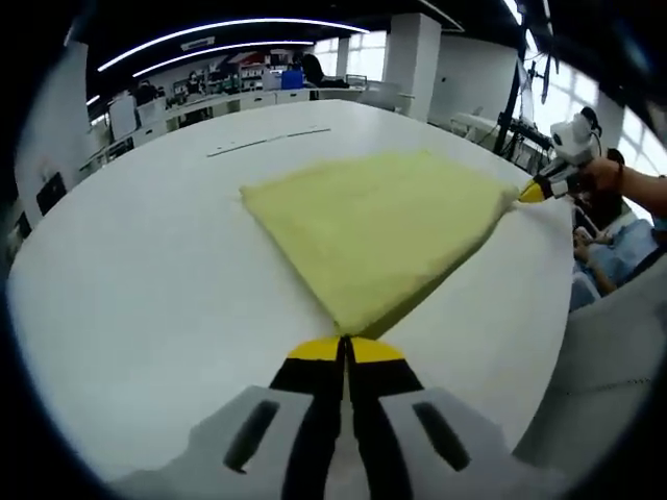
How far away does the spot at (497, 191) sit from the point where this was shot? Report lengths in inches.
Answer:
11.8 in
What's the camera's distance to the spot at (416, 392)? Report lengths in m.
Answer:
0.063 m
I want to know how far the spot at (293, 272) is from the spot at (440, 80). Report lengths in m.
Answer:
5.444 m
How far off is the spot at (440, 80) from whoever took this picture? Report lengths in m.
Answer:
3.513 m
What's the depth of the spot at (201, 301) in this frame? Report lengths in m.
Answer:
0.132 m
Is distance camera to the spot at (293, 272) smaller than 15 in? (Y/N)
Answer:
Y
